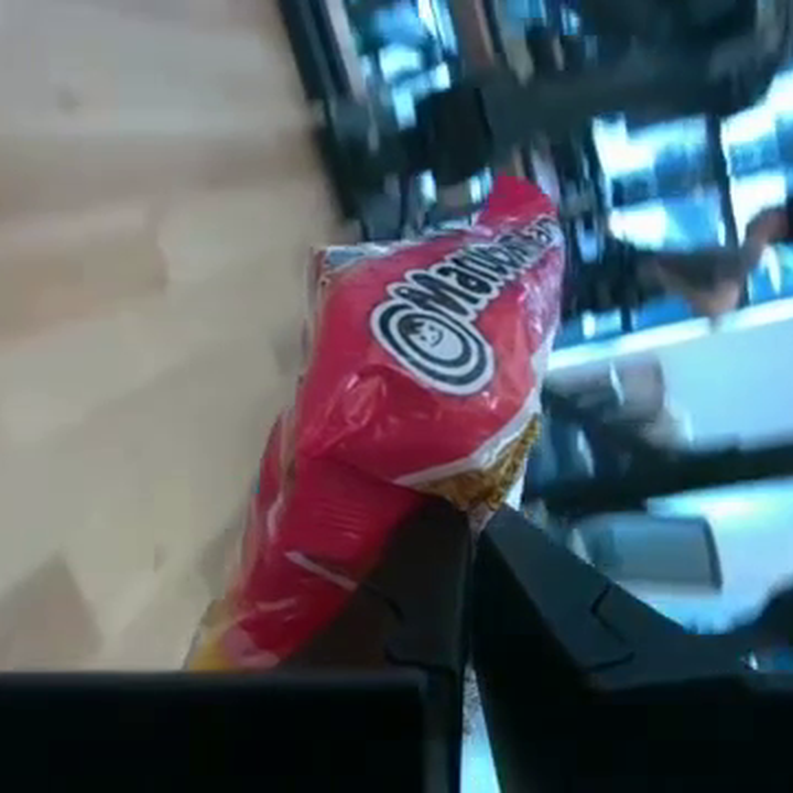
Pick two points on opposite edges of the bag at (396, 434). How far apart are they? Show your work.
True size ≈ 3.5 cm
Opposite edges: (293, 401), (521, 475)
Apparent size = √((521 - 293)² + (475 - 401)²) = 240 px
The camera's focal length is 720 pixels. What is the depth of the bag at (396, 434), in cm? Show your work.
Distance = focal length × true size / apparent size = 720 × 3.5 / 240 = 10.5 cm
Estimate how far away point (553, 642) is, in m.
0.063
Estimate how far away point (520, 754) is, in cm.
7.4
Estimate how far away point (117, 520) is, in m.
0.340
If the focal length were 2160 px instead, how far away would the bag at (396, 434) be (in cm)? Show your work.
Distance = focal length × true size / apparent size = 2160 × 3.5 / 240 = 31.5 cm
